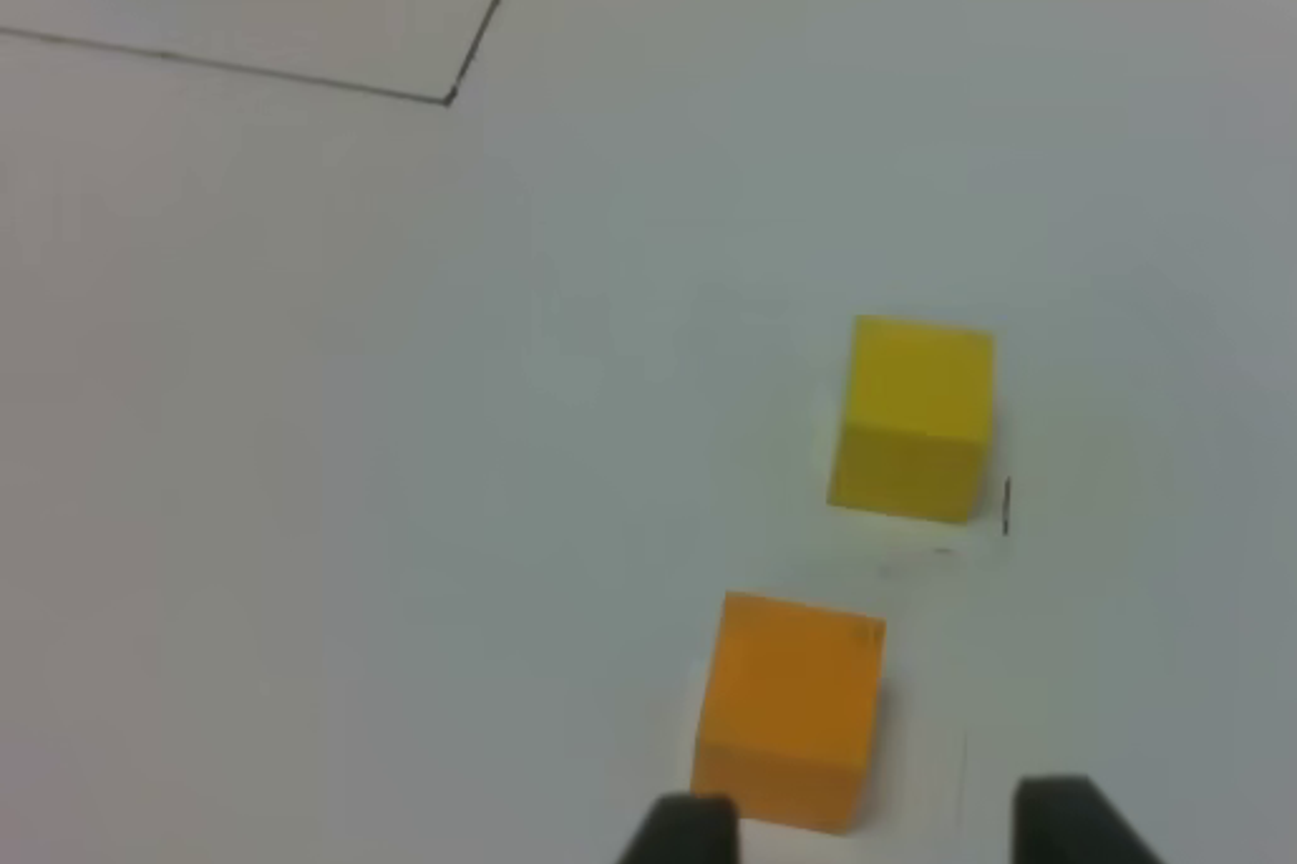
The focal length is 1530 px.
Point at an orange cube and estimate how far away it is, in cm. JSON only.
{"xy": [794, 711], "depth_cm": 35.4}
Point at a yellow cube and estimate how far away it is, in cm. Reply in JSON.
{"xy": [912, 416], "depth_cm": 41.0}
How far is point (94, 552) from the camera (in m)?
0.399
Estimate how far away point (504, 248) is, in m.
0.485
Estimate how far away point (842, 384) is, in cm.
46.8
